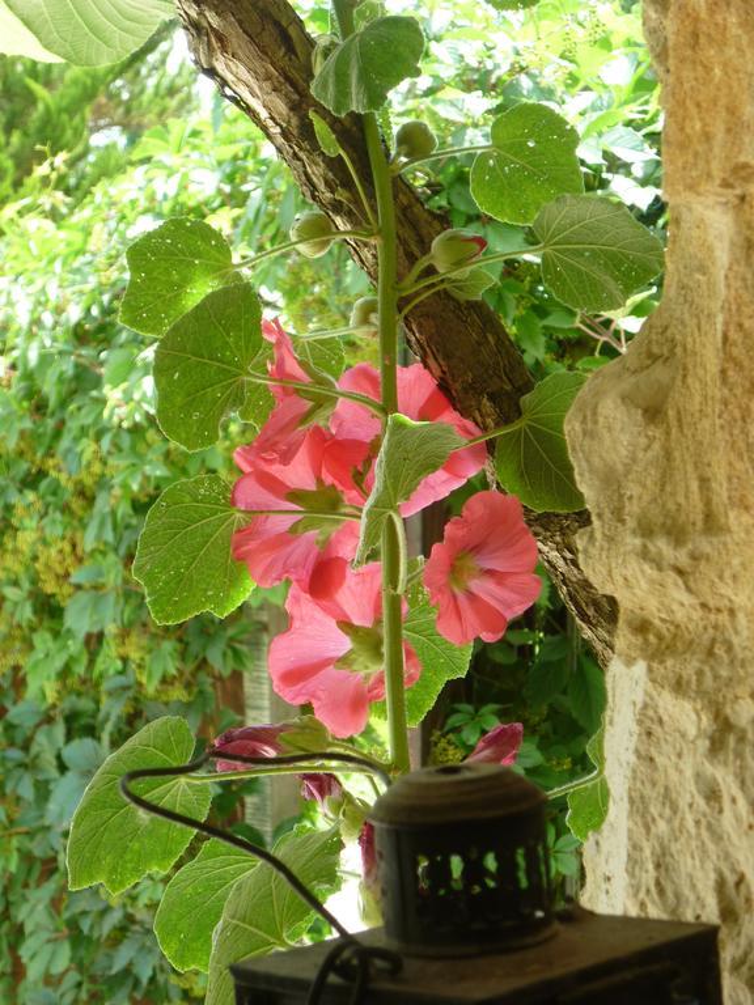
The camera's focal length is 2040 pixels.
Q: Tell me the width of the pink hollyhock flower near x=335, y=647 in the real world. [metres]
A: 0.106 m
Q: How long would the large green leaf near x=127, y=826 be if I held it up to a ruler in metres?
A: 0.121 m
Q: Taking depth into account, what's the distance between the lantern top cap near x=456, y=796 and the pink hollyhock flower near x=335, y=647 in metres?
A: 0.331 m
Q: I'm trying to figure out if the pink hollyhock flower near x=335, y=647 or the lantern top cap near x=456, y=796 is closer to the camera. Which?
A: the lantern top cap
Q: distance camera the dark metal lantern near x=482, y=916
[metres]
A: 0.929 m
